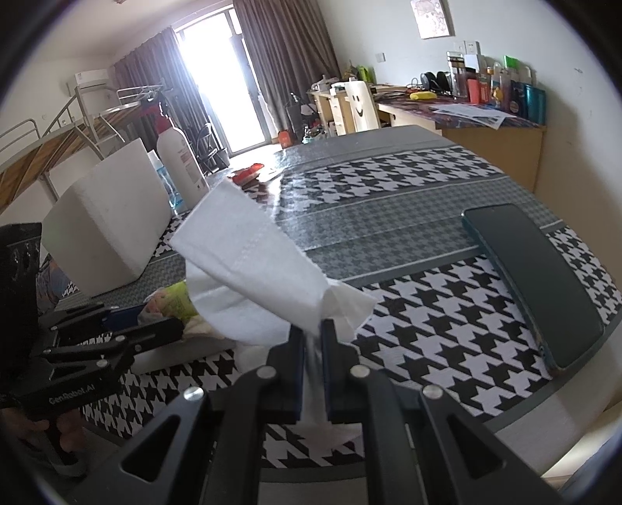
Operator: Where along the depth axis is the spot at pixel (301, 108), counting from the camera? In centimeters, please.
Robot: 261.6cm from the camera.
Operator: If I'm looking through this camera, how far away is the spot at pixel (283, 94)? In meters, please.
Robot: 2.801m from the camera.
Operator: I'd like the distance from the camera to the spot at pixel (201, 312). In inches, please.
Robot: Its depth is about 4.8in.
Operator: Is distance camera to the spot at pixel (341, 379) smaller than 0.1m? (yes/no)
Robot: yes
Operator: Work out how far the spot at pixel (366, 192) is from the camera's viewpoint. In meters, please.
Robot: Estimated at 0.260m.
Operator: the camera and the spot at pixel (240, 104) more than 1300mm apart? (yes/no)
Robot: yes
